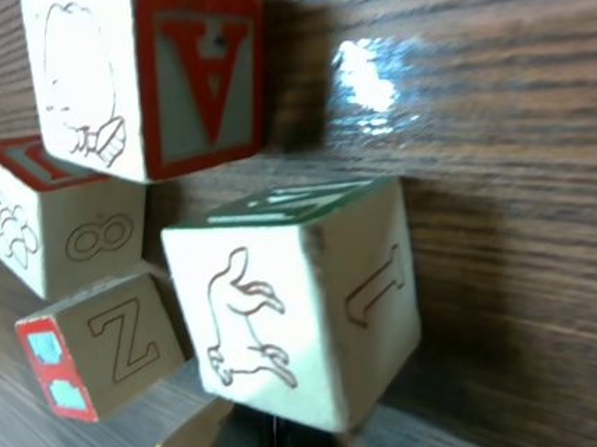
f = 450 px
[request] What is the range offset of pixel (x=18, y=124) behind pixel (x=555, y=145)?
[reply] 0.086 meters.
[request] hey which is further back, pixel (x=315, y=291) or pixel (x=233, y=73)
[reply] Pixel (x=233, y=73).
[request] How far from the camera would you say pixel (x=583, y=187) is?
[reply] 0.063 meters.
